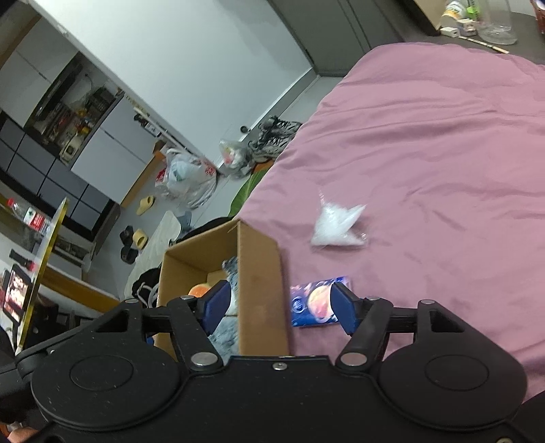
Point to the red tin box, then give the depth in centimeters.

I can't spot any red tin box.

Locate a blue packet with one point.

312,303

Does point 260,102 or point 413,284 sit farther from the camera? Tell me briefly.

Point 260,102.

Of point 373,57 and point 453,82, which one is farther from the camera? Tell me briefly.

I think point 373,57.

